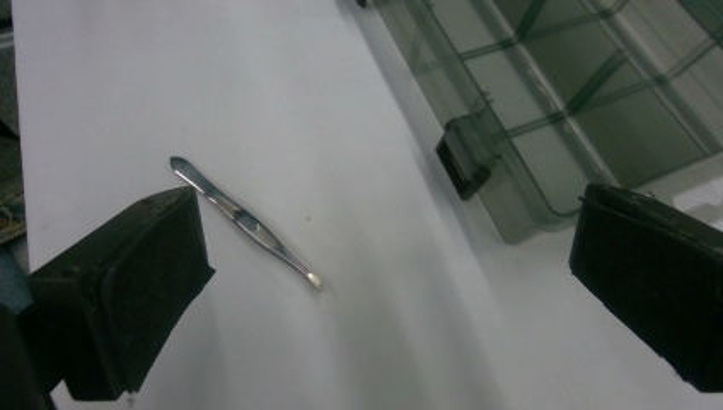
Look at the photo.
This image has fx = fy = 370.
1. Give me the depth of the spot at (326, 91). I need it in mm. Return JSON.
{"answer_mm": 179}
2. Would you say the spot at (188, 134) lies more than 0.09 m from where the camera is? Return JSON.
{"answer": true}
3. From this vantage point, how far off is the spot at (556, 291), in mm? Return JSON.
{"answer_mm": 150}
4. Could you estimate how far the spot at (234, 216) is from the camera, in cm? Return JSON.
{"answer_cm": 15.4}
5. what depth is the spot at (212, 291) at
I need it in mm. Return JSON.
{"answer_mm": 145}
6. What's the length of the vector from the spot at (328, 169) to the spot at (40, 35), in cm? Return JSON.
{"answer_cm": 16.6}
